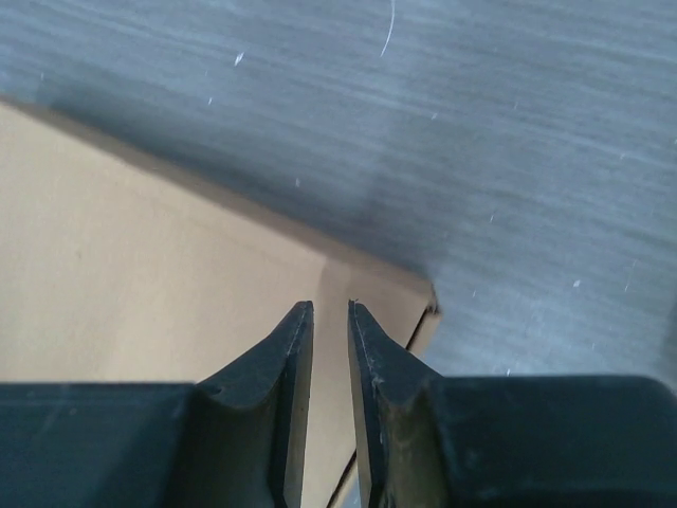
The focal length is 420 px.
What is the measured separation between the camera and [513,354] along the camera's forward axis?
0.220m

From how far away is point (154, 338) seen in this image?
20.5 cm

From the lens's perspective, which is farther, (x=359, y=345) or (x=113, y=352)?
(x=113, y=352)

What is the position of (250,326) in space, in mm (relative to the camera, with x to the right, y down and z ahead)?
(-39, 31, 194)

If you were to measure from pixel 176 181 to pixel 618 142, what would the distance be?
0.210 m

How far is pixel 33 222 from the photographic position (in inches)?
8.03

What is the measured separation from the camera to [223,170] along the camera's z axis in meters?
0.239

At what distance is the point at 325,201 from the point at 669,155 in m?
0.167

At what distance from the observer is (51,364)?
8.79 inches

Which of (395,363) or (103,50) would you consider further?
(103,50)

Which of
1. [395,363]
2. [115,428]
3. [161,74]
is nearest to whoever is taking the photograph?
[115,428]

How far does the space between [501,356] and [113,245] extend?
0.206 m

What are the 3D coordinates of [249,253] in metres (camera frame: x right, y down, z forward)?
(-0.037, -0.002, 0.184)

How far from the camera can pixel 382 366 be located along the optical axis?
0.286ft

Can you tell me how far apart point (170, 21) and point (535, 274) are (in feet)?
0.800

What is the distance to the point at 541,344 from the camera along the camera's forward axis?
0.216 m

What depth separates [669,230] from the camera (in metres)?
0.197

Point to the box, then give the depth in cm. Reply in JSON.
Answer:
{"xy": [139, 266], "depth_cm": 19.9}
